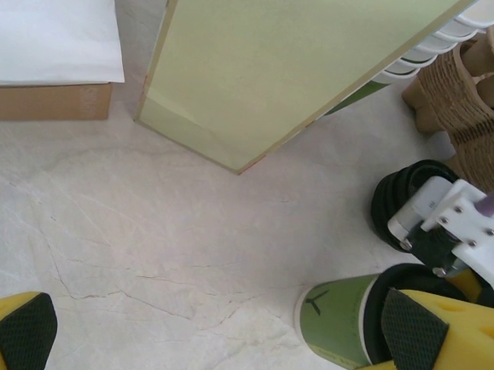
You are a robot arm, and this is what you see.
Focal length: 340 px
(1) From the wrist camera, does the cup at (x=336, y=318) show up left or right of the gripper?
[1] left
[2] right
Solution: [2]
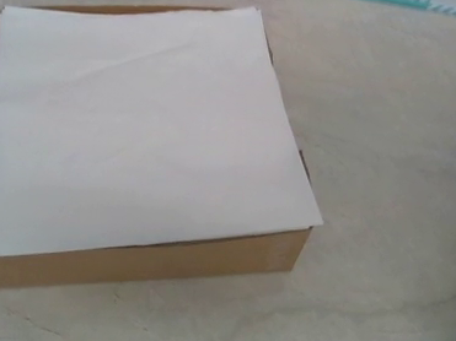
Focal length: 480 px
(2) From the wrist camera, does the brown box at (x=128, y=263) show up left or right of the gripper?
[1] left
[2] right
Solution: [1]
